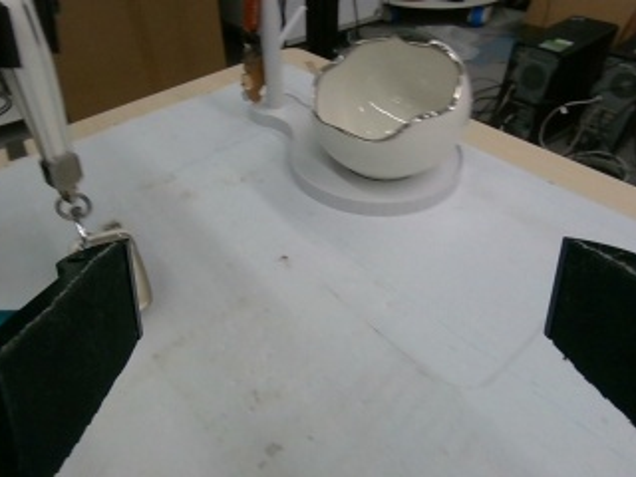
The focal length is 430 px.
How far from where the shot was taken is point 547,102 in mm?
1483

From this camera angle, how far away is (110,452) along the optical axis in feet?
0.768

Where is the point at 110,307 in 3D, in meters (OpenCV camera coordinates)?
(-0.038, 0.013, 0.077)

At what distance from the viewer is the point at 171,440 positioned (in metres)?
0.239

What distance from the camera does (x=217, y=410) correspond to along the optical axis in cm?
25.2

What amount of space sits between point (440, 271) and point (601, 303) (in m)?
0.253

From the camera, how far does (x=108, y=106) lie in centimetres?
171.0

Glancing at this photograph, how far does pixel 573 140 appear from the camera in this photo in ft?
5.277

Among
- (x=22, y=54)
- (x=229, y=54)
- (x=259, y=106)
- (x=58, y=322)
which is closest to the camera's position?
(x=58, y=322)

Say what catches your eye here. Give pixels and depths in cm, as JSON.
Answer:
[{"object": "strap", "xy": [38, 90], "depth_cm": 17.9}]

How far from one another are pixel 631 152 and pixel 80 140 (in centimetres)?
179.5

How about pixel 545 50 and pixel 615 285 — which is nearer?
pixel 615 285

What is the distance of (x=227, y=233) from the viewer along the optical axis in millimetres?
362

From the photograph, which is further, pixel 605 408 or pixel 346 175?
pixel 346 175

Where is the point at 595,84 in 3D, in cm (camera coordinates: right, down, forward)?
(97.7, -54.5, 156.7)

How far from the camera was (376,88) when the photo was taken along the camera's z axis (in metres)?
0.421

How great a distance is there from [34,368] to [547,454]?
0.260m
